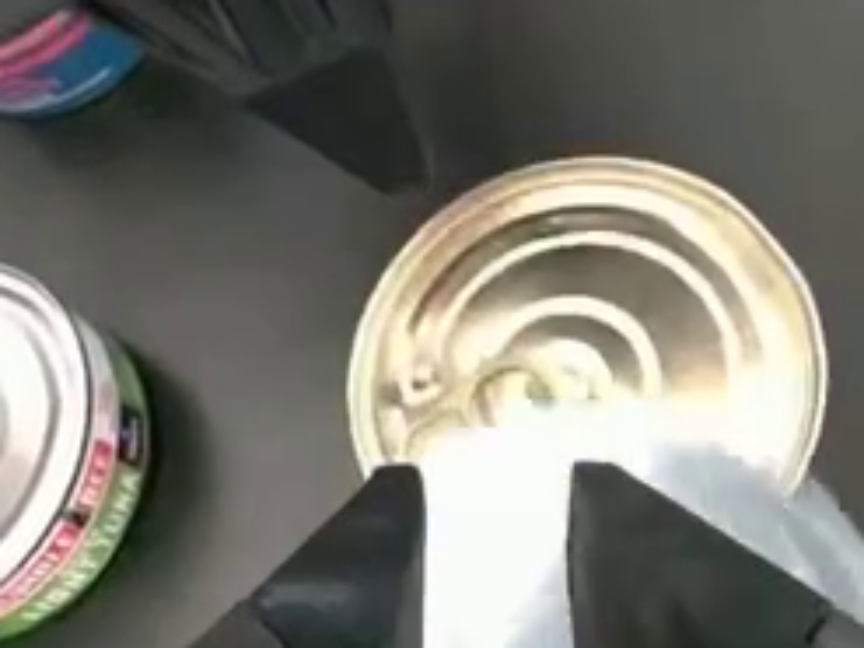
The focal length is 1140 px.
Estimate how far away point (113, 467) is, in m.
0.26
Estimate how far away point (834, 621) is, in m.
0.07
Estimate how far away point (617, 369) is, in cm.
21.1
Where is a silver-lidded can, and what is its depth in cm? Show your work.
Position in the image: (589, 288)
Opposite edges: (368, 308), (819, 326)
Size in pixels = √((819 − 368)² + (326 − 308)²) = 451 px
Actual size ≈ 8.3 cm
Depth = focal length × actual size ÷ size in pixels = 1140 × 8.3 ÷ 451 = 21.0 cm
